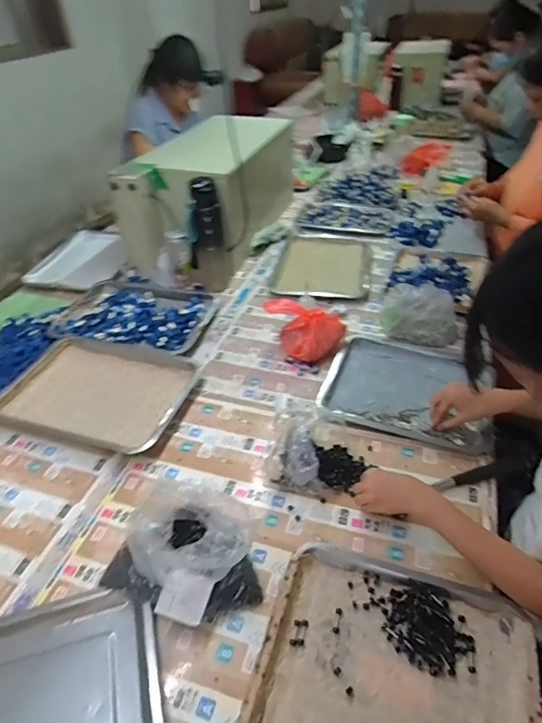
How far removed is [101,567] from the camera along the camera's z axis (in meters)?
0.663

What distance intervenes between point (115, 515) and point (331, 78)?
2.469m

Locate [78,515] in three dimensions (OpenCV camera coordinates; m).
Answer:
(-0.301, 0.241, 0.726)

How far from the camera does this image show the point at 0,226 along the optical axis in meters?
2.228

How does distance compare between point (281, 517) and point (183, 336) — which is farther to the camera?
point (183, 336)

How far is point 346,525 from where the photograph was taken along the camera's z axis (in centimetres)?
70.4

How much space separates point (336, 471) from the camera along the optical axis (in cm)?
74.3

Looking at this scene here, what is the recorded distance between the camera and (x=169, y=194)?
3.816ft

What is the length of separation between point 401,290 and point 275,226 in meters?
0.514

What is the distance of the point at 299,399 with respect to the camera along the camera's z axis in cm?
88.5

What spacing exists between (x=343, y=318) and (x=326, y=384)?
0.820 ft

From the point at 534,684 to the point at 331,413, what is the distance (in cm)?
46.1

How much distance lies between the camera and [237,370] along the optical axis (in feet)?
3.186

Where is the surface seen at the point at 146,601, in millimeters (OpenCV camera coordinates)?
(-161, 312, 603)

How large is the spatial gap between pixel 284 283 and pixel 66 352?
561 mm

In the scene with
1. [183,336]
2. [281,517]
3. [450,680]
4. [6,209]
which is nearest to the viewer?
[450,680]

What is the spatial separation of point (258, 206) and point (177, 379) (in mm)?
669

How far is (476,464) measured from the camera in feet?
2.548

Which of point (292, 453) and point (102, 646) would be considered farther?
point (292, 453)

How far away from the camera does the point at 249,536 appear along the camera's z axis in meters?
0.630

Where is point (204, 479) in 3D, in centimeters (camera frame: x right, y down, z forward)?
(-10.9, 19.5, 76.4)

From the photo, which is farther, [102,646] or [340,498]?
[340,498]

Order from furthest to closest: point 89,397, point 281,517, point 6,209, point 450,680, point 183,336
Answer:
1. point 6,209
2. point 183,336
3. point 89,397
4. point 281,517
5. point 450,680
